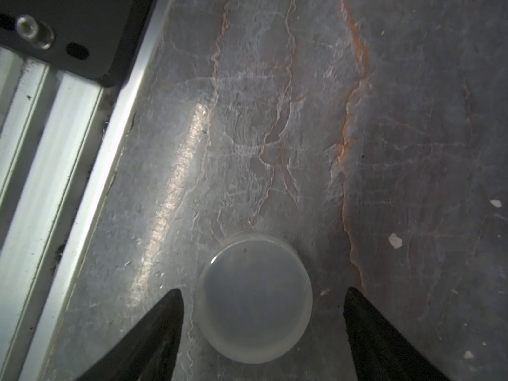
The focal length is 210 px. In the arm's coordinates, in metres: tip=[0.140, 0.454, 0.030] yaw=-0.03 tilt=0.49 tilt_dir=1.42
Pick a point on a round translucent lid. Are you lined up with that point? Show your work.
Round translucent lid: pixel (253, 291)
Going straight down, the gripper lands at: (263, 287)
Offset right in the picture ≈ -0.006 m
Offset up in the picture ≈ -0.001 m
Picture right, in the arm's axes = (cos(yaw), sin(yaw)) = (cos(-0.03), sin(-0.03)) = (1.000, -0.030)
Picture up, in the arm's axes = (-sin(yaw), cos(yaw)) = (0.030, 1.000)
Move = offset right × picture right + offset up × picture up = -0.006 × (1.000, -0.030) + (-0.001) × (0.030, 1.000) = (-0.006, -0.001) m
New position = tip + move = (0.140, 0.454) + (-0.006, -0.001) = (0.134, 0.453) m
Distance to move = √((-0.006)² + (-0.001)²) = 0.006 m
Lined up (within 0.02 m)? 0.006 < 0.02, so yes
